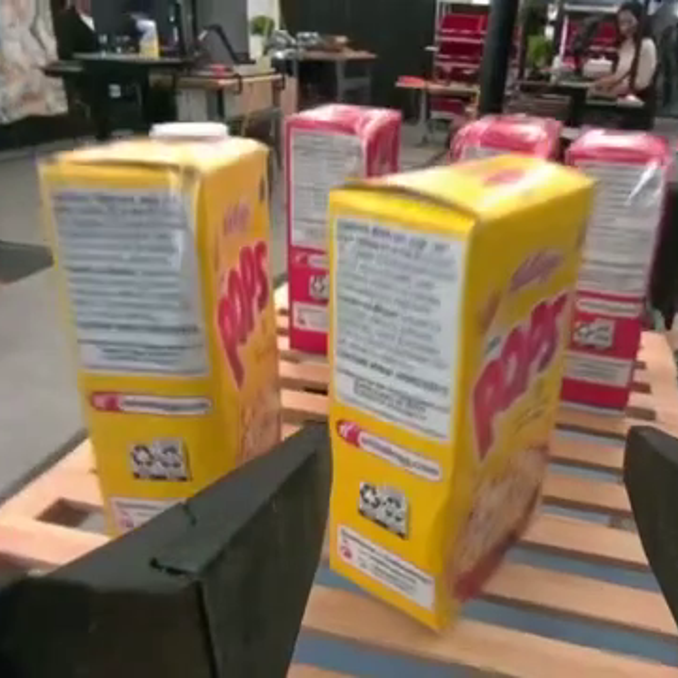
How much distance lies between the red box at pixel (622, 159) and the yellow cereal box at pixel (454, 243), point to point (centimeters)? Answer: Approx. 14.5 cm.
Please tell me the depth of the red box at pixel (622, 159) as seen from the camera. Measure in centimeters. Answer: Approx. 24.4 cm.
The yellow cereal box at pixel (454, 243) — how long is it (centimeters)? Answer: Approx. 12.6 cm.
